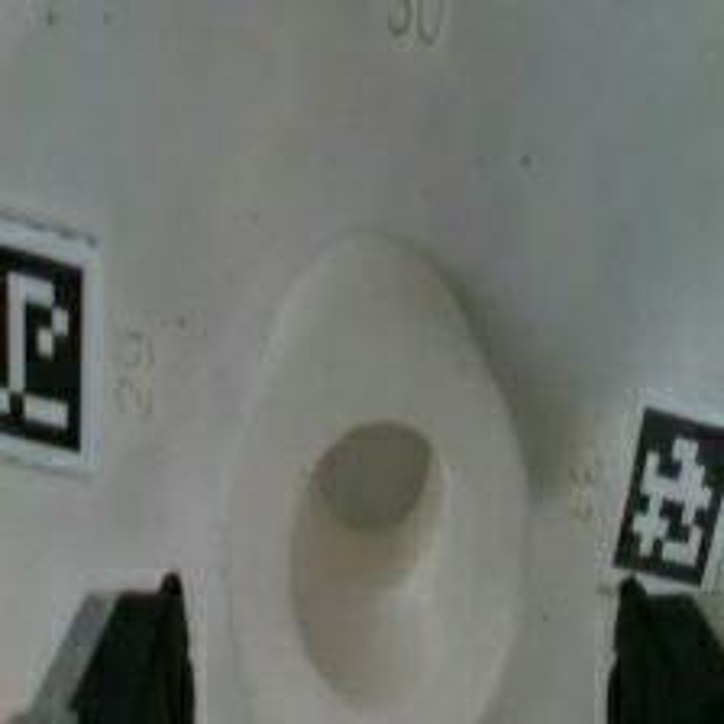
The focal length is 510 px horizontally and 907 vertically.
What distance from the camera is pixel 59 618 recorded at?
100mm

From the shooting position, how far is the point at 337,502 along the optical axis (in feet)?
0.318

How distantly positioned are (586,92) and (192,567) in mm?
87

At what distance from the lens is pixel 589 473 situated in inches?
3.88

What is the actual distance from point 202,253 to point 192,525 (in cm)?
3.0

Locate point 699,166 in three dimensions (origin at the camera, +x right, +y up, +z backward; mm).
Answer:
(59, 19, -91)

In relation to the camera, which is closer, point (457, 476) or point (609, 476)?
point (457, 476)

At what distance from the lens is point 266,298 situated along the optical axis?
92 mm

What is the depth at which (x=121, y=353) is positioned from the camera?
9.2 centimetres

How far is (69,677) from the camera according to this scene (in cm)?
6.7

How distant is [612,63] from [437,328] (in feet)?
0.148

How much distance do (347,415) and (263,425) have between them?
0.038ft

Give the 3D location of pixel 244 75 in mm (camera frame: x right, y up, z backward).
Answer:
(-21, 26, -85)

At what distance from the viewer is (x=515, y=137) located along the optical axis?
89mm

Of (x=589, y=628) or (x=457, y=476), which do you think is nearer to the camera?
(x=457, y=476)

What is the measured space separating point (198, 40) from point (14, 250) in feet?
0.126

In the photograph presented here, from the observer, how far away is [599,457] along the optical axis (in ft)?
0.322

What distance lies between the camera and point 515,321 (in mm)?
94

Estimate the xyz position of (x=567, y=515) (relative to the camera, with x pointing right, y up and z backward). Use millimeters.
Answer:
(39, -18, -100)

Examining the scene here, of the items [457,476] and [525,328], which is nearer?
[457,476]

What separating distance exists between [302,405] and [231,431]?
0.032 meters
